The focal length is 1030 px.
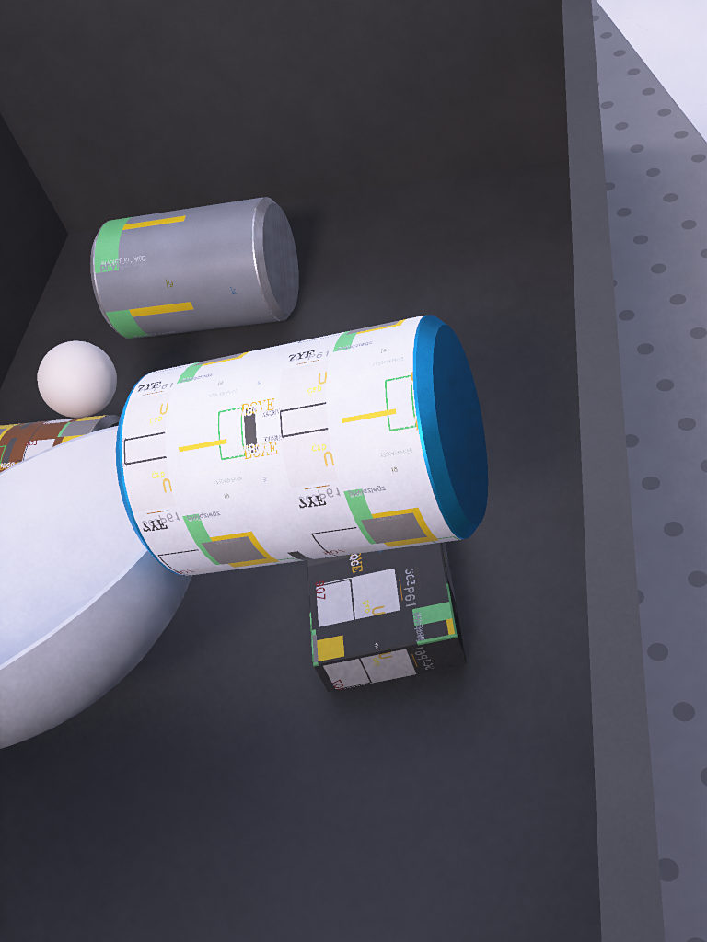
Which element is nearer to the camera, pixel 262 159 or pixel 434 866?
pixel 434 866

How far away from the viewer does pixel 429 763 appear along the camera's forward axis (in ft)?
1.426

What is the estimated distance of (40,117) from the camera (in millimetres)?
695

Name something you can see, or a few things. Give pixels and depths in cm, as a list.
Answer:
- can (196, 269): 59.9 cm
- box (383, 615): 45.6 cm

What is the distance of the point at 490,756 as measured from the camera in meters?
0.430

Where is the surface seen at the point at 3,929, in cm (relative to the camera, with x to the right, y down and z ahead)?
(-14.8, 19.3, 43.5)

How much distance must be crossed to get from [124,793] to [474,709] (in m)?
0.161

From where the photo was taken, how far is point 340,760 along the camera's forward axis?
17.55 inches

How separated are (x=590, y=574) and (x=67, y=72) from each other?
22.70 inches

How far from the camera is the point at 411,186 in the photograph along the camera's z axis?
2.303ft

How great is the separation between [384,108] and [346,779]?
0.428m

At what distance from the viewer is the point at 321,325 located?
2.076ft

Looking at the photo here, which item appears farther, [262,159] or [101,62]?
[262,159]

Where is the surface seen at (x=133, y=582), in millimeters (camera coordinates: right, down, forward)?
(-76, 39, 356)

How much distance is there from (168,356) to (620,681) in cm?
49.1

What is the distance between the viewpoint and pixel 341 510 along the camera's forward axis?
1.044 feet

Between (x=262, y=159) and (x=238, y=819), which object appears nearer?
(x=238, y=819)

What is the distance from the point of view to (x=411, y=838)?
16.39 inches
